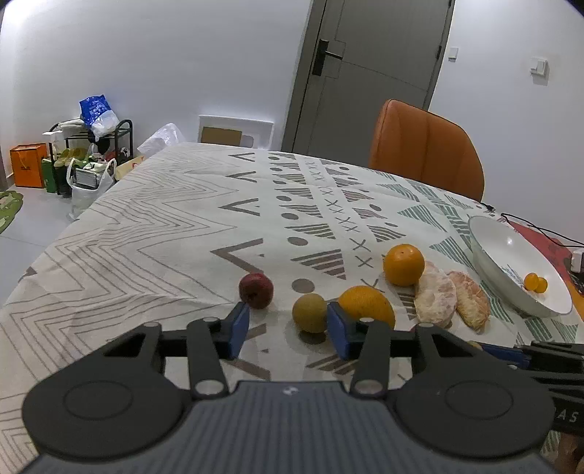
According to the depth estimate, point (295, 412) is 51 mm from the camera.
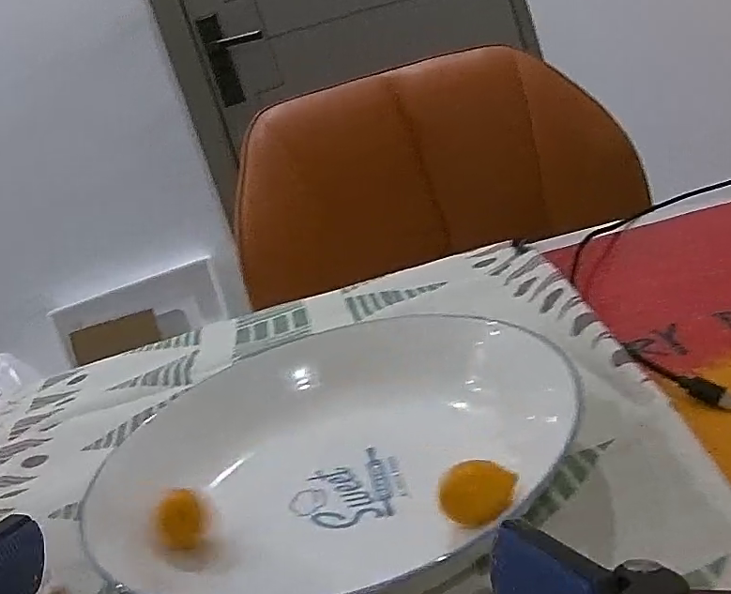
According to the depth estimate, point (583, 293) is 444 mm from the camera.
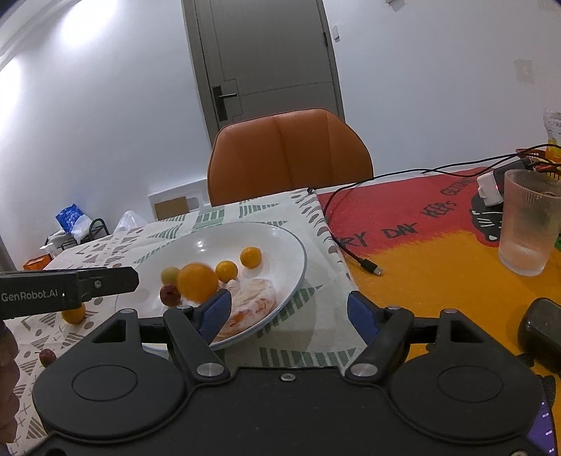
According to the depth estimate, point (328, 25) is 1299 mm from the camera.
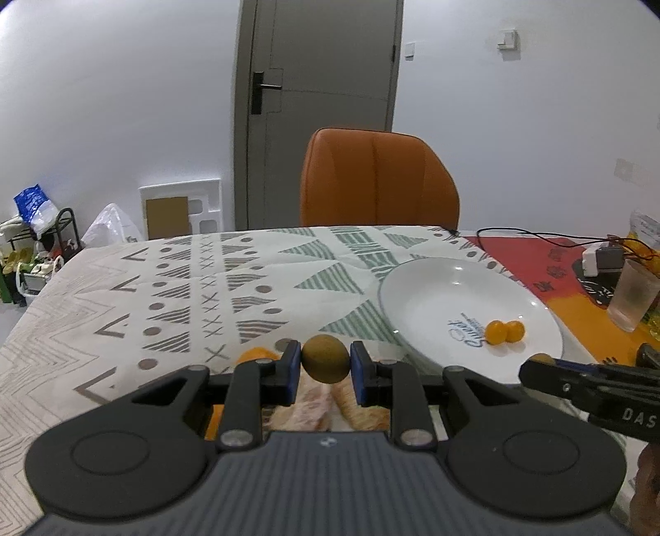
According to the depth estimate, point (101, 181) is 1279 mm from the camera.
